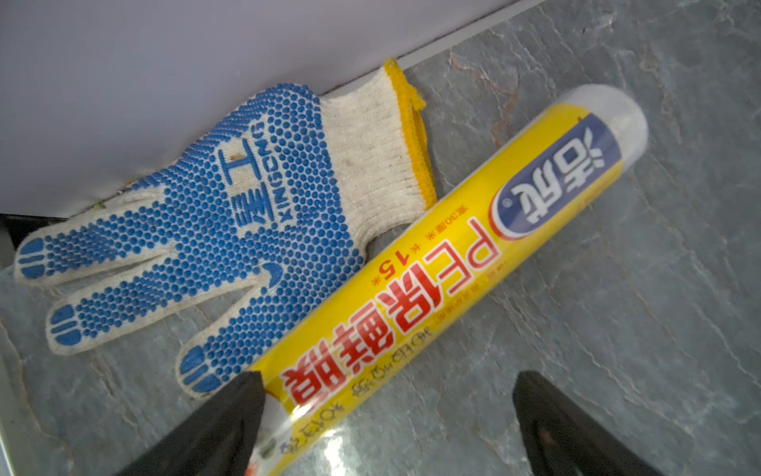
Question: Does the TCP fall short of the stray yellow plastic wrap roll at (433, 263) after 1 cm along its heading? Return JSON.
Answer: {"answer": true}

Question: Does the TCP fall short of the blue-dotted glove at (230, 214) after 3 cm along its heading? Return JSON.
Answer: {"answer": true}

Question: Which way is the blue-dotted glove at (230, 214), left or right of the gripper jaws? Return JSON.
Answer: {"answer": "left"}

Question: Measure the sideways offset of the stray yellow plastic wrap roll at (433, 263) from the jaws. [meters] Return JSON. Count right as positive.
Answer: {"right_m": 0.019}

